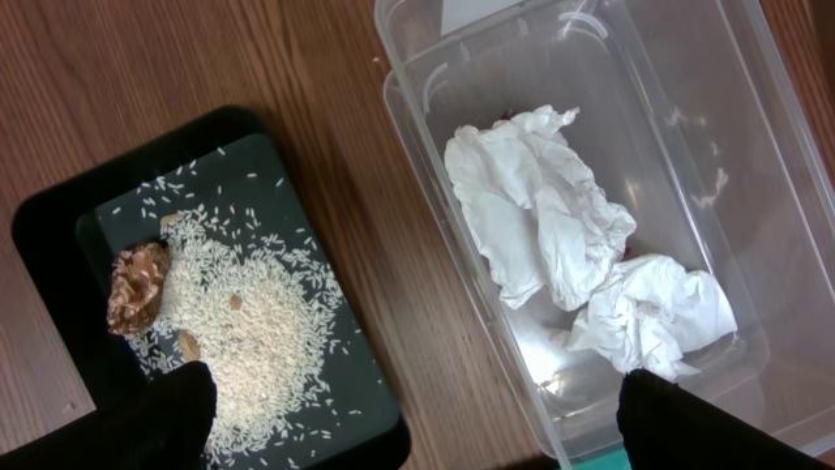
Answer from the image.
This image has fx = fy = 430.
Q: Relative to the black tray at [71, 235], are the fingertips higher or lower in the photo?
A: lower
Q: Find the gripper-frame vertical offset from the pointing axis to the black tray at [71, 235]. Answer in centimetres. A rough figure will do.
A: down by 6
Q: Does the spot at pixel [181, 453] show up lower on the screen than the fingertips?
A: yes
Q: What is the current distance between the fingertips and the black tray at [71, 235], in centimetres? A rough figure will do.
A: 34
